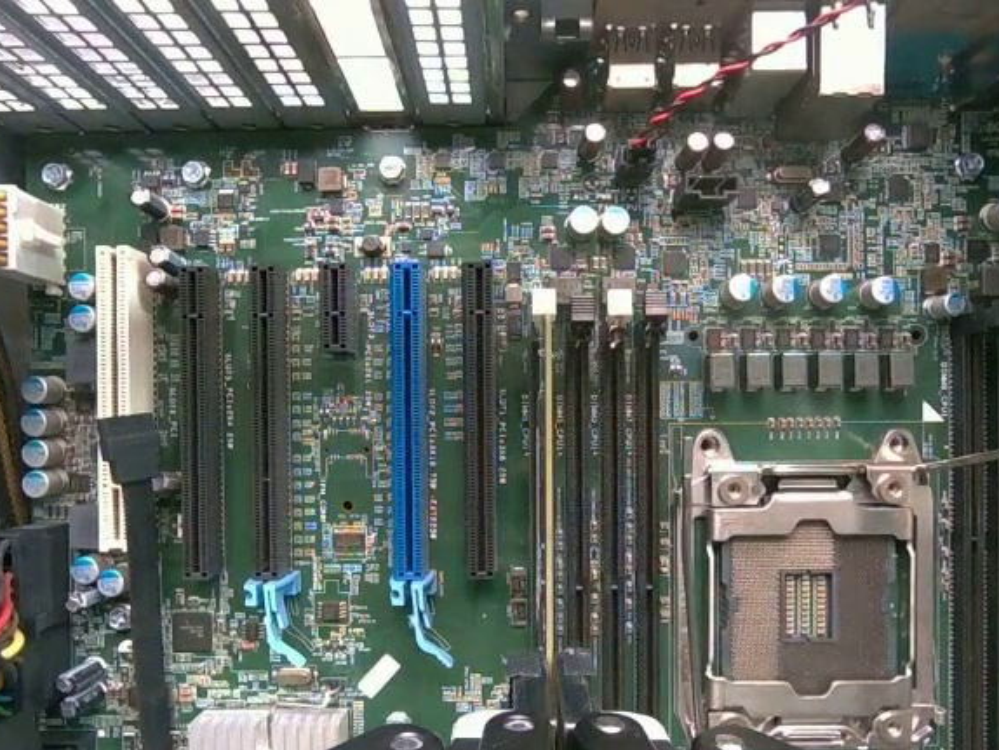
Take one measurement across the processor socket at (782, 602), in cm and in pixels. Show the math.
True size ≈ 7.5 cm
Edge pixels: (679, 604), (933, 601)
Apparent size = √((933 − 679)² + (604 − 601)²) = 254 px
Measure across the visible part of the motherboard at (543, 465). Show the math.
True size ≈ 26.7 cm
Edge pixels: (36, 485), (949, 450)
Apparent size = √((949 − 36)² + (485 − 450)²) = 914 px
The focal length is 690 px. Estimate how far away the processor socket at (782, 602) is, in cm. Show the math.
Distance from the camera = focal length × true size ÷ apparent size = 690 × 7.5 ÷ 254 = 20.4 cm
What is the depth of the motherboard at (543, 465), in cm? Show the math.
Distance from the camera = focal length × true size ÷ apparent size = 690 × 26.7 ÷ 914 = 20.2 cm
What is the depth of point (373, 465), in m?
0.20
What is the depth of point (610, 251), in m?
0.20
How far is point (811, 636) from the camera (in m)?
0.20
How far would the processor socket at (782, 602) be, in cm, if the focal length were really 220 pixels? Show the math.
Distance from the camera = focal length × true size ÷ apparent size = 220 × 7.5 ÷ 254 = 6.5 cm
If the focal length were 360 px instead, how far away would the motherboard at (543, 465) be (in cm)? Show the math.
Distance from the camera = focal length × true size ÷ apparent size = 360 × 26.7 ÷ 914 = 10.5 cm
